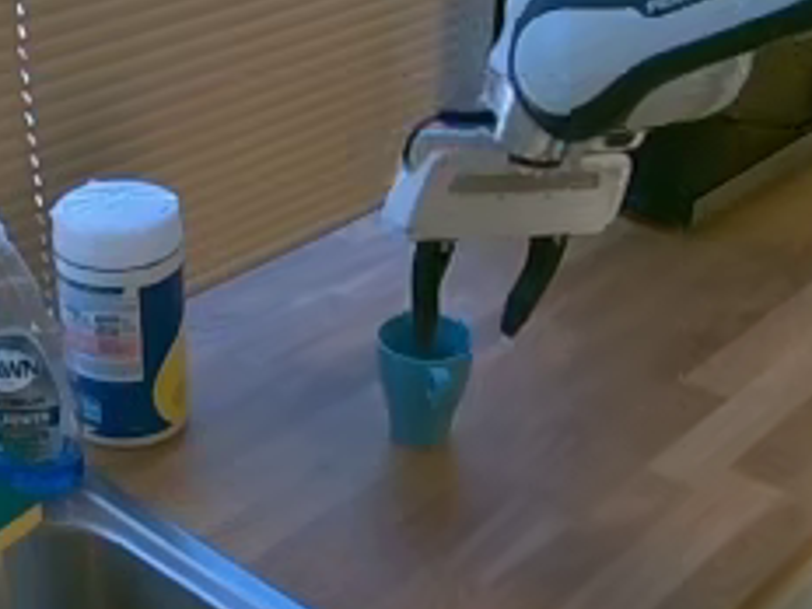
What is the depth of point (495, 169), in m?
1.031
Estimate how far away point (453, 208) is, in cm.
103.4
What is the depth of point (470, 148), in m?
1.012
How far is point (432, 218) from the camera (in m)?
1.031
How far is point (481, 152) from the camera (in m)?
1.017
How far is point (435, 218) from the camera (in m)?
1.033
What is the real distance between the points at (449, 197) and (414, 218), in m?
0.030
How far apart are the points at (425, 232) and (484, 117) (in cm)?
9.3
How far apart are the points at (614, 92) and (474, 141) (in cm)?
18.1
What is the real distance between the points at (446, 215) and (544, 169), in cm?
7.9
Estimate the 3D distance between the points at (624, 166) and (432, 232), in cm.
16.4
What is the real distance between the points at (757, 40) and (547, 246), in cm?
33.4
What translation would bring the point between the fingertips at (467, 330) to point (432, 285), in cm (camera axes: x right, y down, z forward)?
-3.6, -3.4, -5.8
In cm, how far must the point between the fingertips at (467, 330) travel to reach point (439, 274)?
8.0
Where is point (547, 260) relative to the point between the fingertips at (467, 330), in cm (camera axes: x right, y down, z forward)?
6.0, -5.5, -2.1
